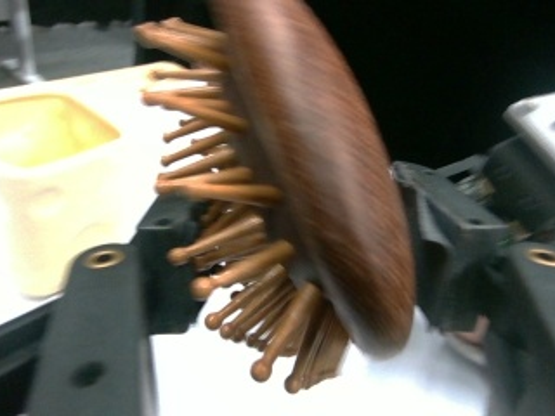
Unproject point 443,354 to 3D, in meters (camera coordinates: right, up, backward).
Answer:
(0.140, -0.124, -0.317)

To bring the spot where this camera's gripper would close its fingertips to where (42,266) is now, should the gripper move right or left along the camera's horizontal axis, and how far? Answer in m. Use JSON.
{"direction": "left", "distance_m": 0.147}

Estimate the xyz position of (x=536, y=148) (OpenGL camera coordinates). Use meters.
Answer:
(0.118, 0.027, -0.170)

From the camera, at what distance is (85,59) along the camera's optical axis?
1.855 m

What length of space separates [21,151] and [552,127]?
30.8cm

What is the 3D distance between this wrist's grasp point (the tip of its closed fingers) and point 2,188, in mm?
162

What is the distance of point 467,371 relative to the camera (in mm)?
311

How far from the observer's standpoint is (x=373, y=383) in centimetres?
27.9

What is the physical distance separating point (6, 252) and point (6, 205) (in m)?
0.042

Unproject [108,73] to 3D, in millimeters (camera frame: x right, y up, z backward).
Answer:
(-248, 197, -550)

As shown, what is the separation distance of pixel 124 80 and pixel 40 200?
40.7 cm

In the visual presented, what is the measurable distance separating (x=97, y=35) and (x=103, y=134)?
227.3cm

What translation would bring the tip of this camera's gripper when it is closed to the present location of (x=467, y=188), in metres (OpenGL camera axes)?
(0.100, 0.006, -0.098)

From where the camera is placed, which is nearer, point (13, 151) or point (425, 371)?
point (13, 151)

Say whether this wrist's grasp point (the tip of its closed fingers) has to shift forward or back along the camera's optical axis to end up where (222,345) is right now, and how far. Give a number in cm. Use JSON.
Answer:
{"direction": "forward", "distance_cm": 15.9}

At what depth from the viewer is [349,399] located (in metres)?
0.264

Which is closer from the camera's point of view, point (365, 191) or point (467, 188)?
point (365, 191)

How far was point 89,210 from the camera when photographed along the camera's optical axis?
0.229m

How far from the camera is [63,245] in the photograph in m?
0.228

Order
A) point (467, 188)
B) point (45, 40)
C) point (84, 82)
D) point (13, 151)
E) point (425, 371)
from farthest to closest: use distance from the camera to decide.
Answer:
point (45, 40) → point (84, 82) → point (425, 371) → point (13, 151) → point (467, 188)

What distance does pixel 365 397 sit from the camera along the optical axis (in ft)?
0.879

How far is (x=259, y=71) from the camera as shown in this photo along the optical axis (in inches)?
2.96

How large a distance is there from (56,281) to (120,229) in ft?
0.170

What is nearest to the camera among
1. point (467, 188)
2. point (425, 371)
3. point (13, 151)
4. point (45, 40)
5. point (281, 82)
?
point (281, 82)

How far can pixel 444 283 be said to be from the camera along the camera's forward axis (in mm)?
89

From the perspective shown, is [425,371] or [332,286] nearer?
[332,286]
